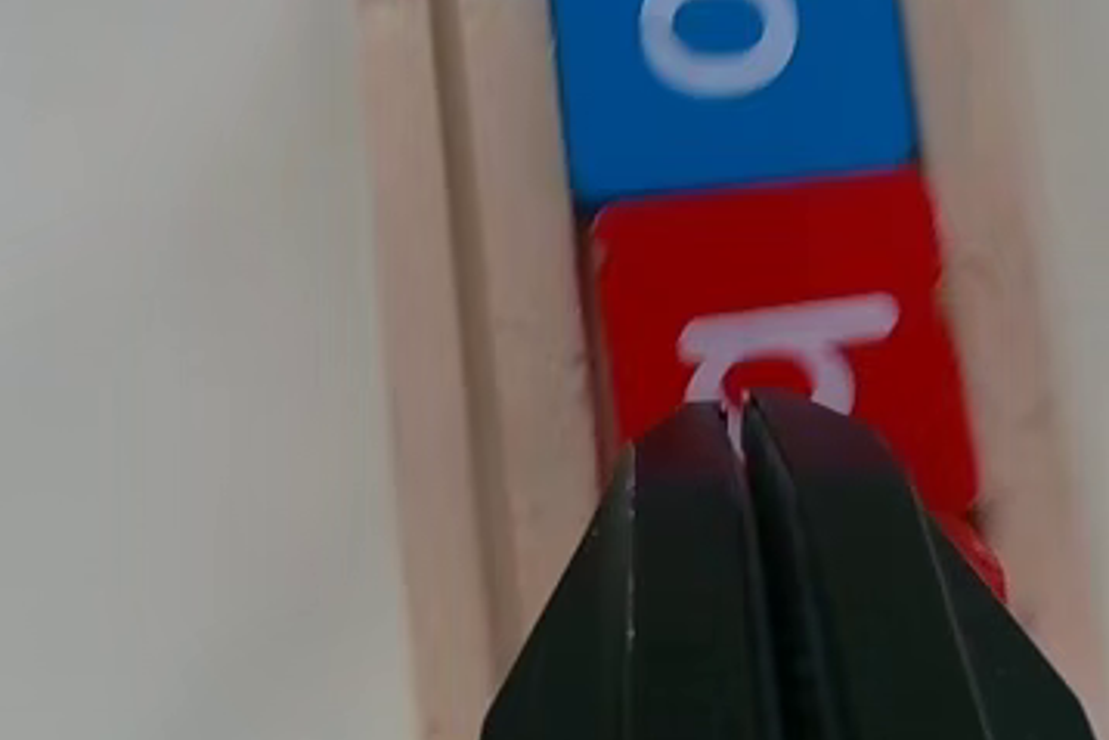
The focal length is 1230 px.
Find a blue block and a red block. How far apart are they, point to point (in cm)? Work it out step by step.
Blue block: pixel (726, 4), depth ~ 11.1 cm
Red block: pixel (800, 283), depth ~ 10.7 cm
Gap in the image plane ~ 2.6 cm
Depth gap = 11.1 - 10.7 = 0.4 cm
Total distance = sqrt(gap in the image plane**2 + depth gap**2) = sqrt(2.6**2 + 0.4**2) = 2.6 cm
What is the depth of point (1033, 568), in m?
0.110
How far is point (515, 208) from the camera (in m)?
0.114
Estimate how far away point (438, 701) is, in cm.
10.9
